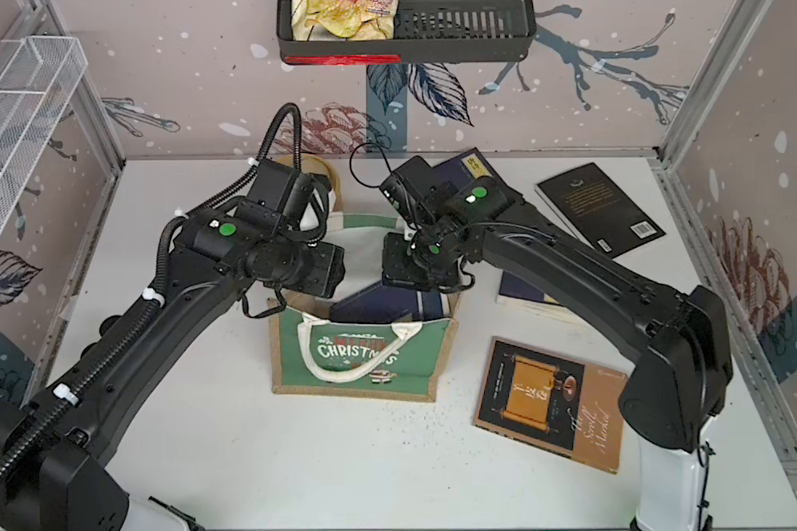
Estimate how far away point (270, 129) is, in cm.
63.2
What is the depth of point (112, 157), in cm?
123.7
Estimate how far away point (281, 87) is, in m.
1.152
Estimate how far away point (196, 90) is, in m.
1.154
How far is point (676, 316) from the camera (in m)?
0.509
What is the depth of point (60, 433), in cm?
41.9
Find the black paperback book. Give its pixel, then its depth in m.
(586, 190), 1.150 m
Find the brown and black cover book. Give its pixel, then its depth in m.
(547, 400), 0.878 m
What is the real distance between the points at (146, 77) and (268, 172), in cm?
64.7
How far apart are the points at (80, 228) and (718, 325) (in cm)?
110.0
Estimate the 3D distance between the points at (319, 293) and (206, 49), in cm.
60.7
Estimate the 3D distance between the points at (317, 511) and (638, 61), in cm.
96.3
